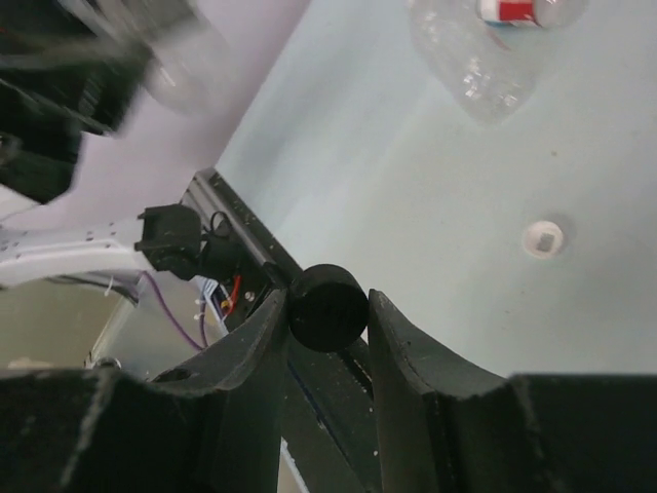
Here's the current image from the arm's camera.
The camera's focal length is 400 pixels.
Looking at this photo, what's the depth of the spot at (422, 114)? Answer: I'd say 0.464 metres.
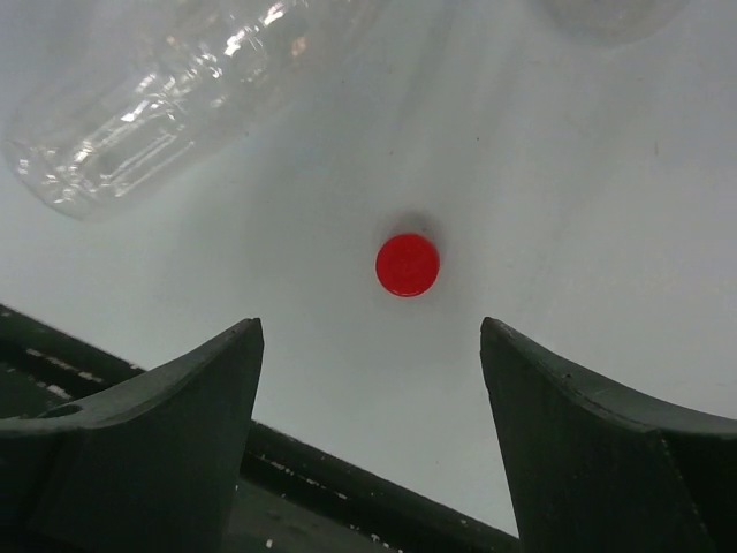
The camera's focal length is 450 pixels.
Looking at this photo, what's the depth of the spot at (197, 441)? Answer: I'd say 0.096 metres.
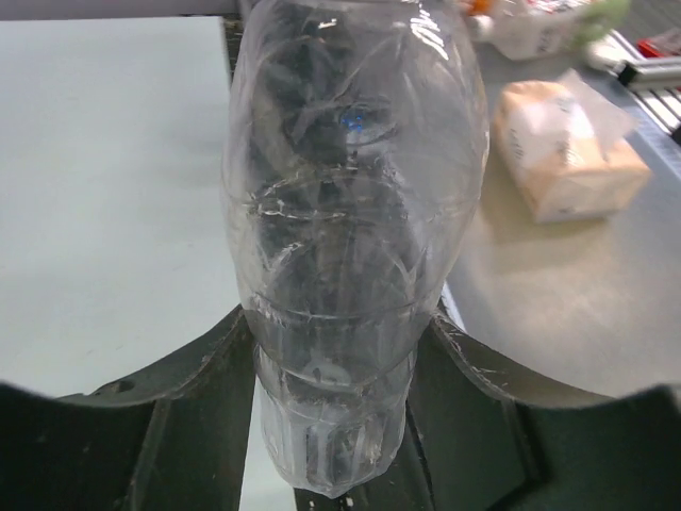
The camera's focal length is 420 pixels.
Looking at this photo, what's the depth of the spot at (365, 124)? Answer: I'd say 0.087 metres.
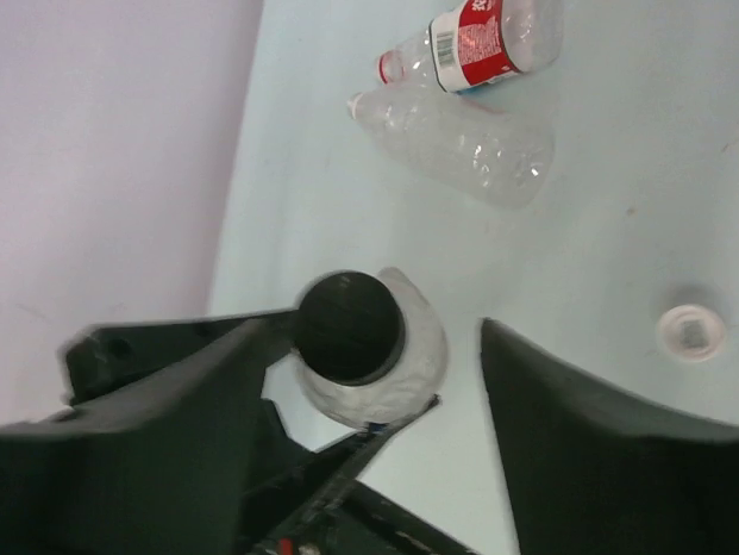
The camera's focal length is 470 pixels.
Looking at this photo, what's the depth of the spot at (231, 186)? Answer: I'd say 0.719 metres.
